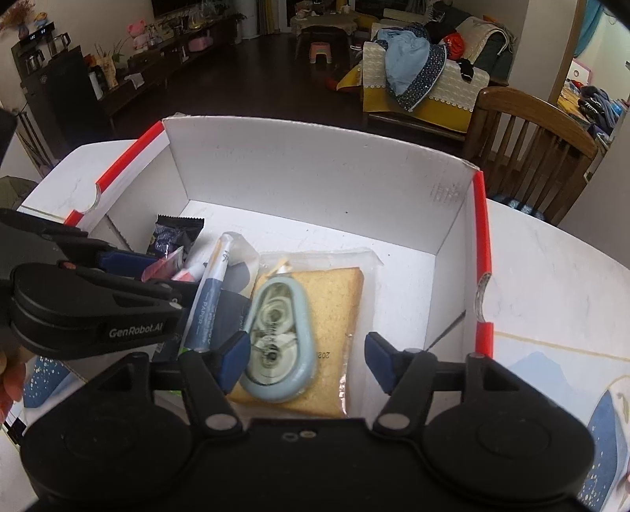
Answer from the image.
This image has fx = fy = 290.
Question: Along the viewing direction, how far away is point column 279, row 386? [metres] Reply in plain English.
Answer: Somewhere near 0.16 metres.

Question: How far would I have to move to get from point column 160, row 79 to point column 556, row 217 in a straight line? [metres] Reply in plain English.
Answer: The distance is about 3.23 metres.

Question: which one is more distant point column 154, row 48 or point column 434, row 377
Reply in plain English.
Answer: That would be point column 154, row 48.

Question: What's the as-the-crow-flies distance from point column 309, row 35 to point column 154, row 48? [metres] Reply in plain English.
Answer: Close to 1.61 metres.

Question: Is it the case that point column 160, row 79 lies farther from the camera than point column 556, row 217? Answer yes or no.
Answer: yes

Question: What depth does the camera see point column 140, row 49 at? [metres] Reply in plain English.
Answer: The camera is 1.96 metres from point column 140, row 49.

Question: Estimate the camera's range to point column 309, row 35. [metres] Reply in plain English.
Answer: About 2.34 metres.

